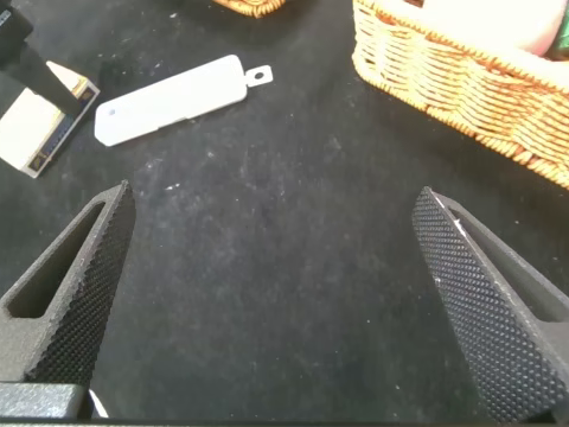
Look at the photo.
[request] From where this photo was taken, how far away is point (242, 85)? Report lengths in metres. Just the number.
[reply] 0.279
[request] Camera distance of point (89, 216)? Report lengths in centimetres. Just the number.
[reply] 10.0
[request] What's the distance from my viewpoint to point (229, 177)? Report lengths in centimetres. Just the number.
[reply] 26.3
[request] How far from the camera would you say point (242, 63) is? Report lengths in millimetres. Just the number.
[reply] 301
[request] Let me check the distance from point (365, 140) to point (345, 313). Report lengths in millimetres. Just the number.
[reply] 108
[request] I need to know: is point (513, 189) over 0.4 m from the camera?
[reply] nope
